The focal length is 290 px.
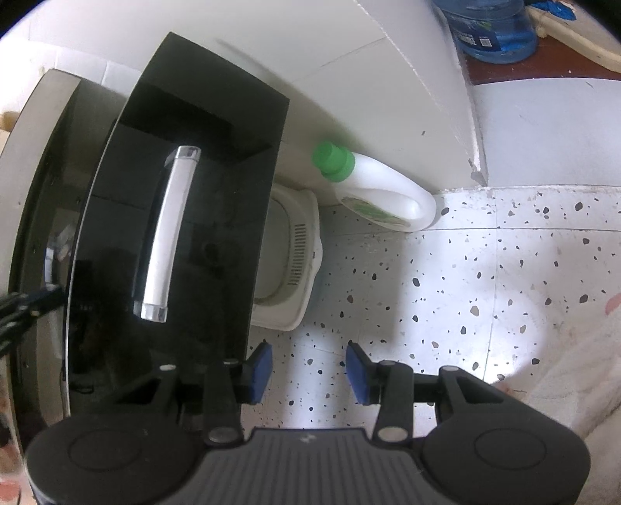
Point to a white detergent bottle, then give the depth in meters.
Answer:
[376,194], 0.475 meters

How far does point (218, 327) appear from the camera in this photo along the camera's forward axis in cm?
27.2

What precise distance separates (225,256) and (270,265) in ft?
1.149

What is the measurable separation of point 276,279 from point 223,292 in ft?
1.177

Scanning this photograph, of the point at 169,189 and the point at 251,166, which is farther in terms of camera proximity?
the point at 251,166

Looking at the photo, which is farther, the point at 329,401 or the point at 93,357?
the point at 329,401

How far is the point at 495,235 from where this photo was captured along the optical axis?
46.9 cm

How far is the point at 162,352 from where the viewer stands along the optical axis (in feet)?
0.713

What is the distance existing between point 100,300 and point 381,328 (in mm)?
539

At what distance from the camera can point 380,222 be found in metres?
0.601

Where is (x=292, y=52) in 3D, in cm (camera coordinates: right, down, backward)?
(-2.3, -26.5, -26.0)

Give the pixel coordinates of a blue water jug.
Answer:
(493,27)

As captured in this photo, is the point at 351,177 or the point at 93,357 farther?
the point at 351,177

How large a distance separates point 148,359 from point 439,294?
50.8 cm

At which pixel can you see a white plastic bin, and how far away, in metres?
(289, 256), 0.644 metres

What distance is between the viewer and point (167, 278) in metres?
0.202

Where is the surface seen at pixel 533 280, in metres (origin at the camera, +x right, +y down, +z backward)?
(0.395, 0.000, -0.408)

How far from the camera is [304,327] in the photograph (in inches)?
29.99

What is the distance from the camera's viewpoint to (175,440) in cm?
5.2

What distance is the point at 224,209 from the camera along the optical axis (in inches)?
10.76
